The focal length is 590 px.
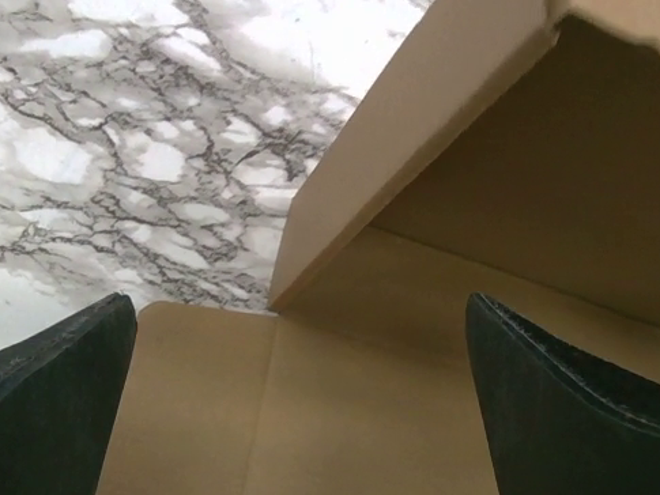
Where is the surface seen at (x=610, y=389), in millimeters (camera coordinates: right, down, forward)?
(41, 21, 87)

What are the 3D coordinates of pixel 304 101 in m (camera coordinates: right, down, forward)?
(-0.014, -0.079, 0.317)

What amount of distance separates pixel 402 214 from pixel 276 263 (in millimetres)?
63

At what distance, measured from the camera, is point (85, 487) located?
11.9 cm

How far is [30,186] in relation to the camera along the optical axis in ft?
0.790

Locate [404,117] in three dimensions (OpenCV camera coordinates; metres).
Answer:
(0.021, -0.037, 0.168)

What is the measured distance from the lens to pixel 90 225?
0.800 ft

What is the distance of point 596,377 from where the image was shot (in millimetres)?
92

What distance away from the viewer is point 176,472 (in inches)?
8.53

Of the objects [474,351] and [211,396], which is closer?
[474,351]

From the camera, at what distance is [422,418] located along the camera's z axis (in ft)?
0.867

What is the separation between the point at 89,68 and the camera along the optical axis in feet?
0.899

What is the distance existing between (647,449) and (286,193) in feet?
0.761

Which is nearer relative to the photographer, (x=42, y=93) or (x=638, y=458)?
(x=638, y=458)

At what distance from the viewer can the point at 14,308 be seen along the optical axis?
0.721ft

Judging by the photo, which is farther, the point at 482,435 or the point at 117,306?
the point at 482,435

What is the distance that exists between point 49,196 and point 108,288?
47mm

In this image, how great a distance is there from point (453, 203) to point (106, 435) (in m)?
0.172

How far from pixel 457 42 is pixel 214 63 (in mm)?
187

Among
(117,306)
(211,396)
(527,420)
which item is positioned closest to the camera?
(527,420)

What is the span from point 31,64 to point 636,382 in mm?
272

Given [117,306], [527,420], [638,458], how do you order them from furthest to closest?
[117,306] → [527,420] → [638,458]

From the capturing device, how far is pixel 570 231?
0.255 meters
